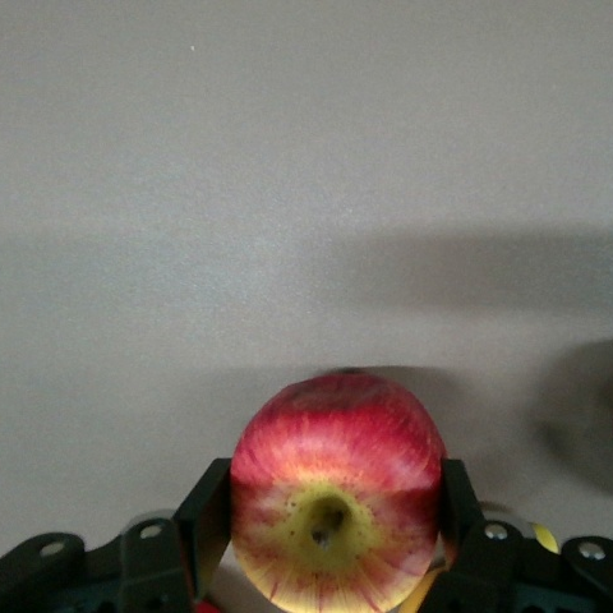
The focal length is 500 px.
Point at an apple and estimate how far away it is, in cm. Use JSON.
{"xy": [335, 491], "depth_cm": 13.7}
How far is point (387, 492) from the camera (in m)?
0.135
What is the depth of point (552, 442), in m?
0.187
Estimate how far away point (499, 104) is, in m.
0.179
